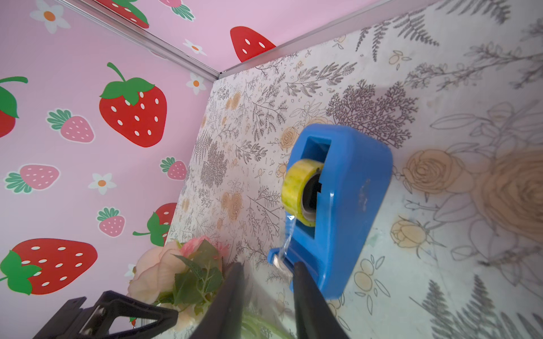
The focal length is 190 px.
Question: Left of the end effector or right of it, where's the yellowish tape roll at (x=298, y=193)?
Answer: Right

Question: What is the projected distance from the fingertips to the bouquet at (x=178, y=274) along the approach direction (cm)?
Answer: Approximately 9.6 cm

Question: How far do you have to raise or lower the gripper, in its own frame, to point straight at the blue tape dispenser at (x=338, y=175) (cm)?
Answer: Up by 3.1 cm

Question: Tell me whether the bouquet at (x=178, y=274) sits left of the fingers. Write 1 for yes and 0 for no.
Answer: 1

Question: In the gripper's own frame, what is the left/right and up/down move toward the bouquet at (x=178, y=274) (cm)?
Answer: Left by 11.6 cm; down by 13.6 cm

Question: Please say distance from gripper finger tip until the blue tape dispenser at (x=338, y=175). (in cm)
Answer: Approximately 6.5 cm

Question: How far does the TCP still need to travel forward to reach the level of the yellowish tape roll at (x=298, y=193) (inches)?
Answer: Approximately 1.5 in

